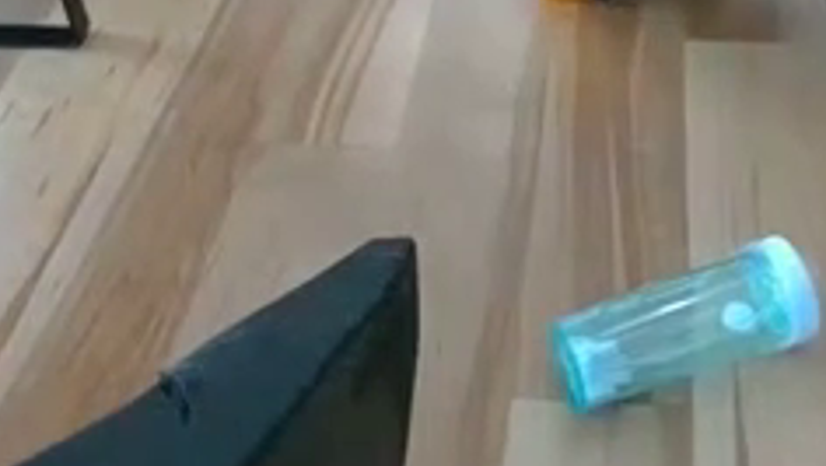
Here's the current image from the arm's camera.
1. Looking at the picture, what's the actual width of the blue bottle at (733,313), in cm? Leave out the unit.
2.2
2. How long is the blue bottle at (733,313), measured along its longest visible side, in cm? Leave out the unit.
6.4
3. Camera distance of the blue bottle at (733,313), in cm? Leave out the unit.
27.7
